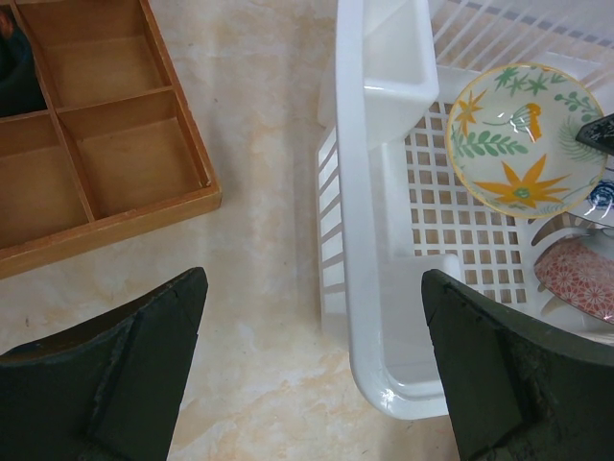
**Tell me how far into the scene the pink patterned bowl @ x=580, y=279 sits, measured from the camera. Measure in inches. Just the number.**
12.5

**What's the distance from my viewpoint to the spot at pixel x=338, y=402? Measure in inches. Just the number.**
12.3

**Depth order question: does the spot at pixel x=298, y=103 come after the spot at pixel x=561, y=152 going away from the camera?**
Yes.

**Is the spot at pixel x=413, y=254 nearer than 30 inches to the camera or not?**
Yes.

